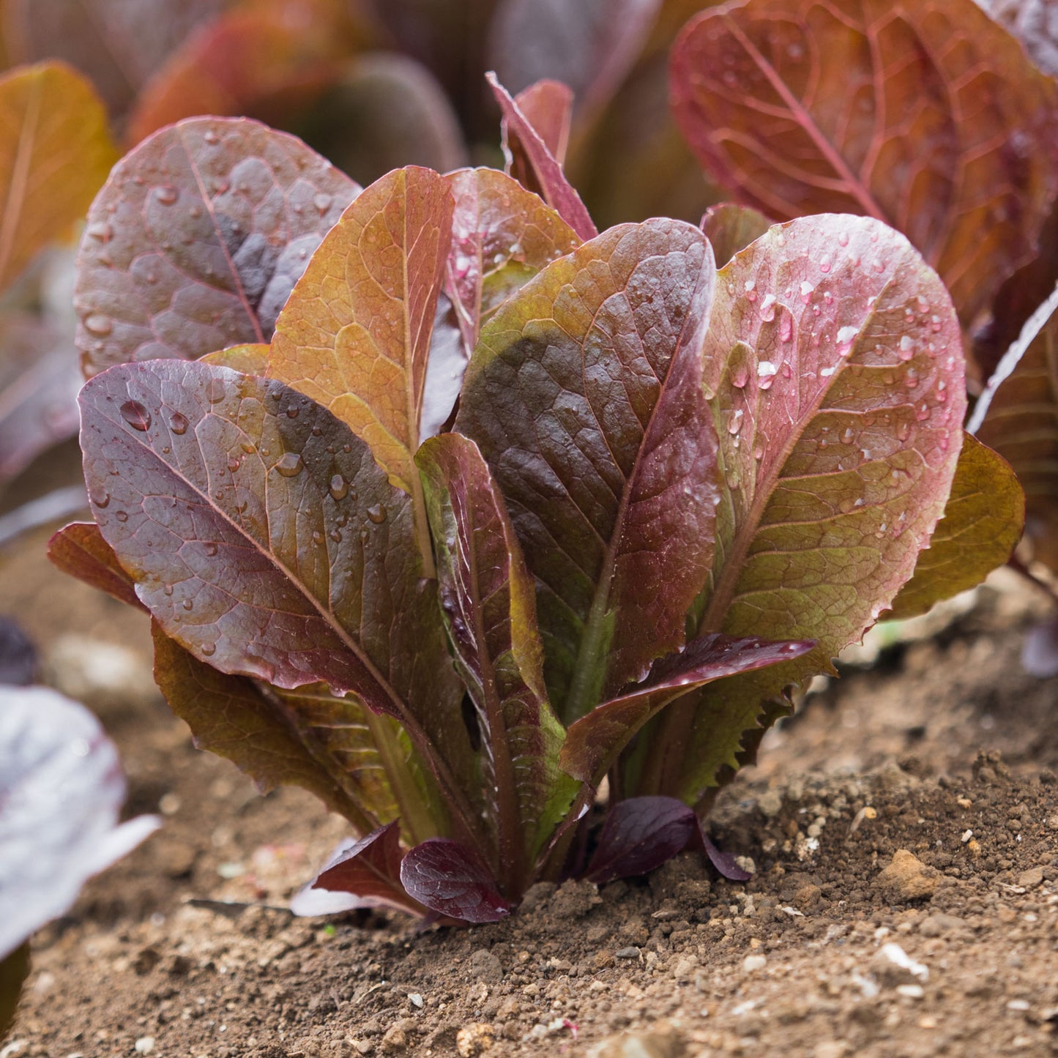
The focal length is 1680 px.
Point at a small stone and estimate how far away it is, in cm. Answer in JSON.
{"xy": [908, 878], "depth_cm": 30.8}
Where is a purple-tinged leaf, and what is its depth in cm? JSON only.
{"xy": [818, 460], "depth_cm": 30.1}
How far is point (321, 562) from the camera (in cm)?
30.4
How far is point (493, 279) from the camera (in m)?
0.319
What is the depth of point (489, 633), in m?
0.307
